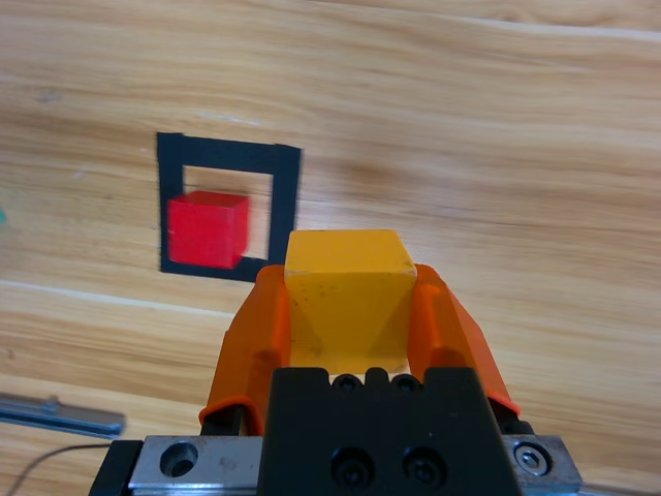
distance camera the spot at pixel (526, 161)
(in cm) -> Its depth is about 26.0 cm.
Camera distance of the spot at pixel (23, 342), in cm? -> Around 34.2 cm.
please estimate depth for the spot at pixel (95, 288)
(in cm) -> Estimated at 31.9 cm.
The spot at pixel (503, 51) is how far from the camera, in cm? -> Roughly 24.2 cm.
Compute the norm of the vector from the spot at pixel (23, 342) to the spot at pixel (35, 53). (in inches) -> 9.1 in
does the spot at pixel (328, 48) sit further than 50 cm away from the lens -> no
